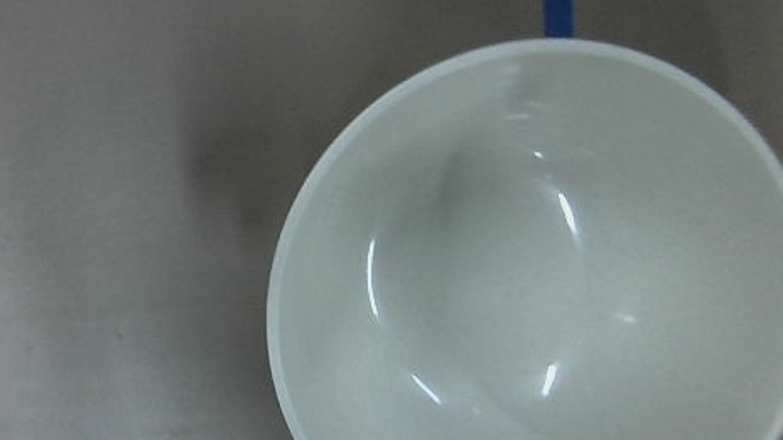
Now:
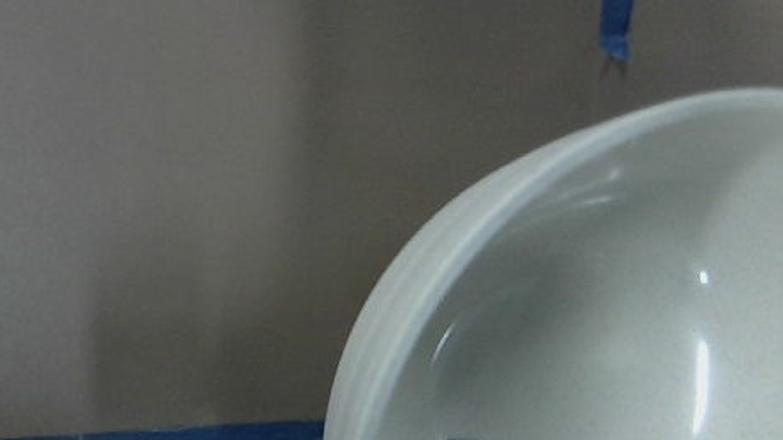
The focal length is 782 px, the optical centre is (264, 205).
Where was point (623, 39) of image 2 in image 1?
out of view
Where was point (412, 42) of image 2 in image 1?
out of view
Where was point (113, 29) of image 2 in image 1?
out of view
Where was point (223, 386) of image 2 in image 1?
out of view
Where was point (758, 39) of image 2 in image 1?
out of view
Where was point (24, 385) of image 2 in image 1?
out of view
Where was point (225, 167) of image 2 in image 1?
out of view
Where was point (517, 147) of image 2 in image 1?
out of view
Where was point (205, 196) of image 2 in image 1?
out of view
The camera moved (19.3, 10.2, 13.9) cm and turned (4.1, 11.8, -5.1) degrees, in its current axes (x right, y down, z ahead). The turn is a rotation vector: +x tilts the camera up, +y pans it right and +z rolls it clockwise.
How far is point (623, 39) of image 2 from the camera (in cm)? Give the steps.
In image 1: out of view, so can't triangulate
Depth ≈ 20.7 cm
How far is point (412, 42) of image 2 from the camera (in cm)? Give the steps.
In image 1: out of view, so can't triangulate
Depth ≈ 19.5 cm
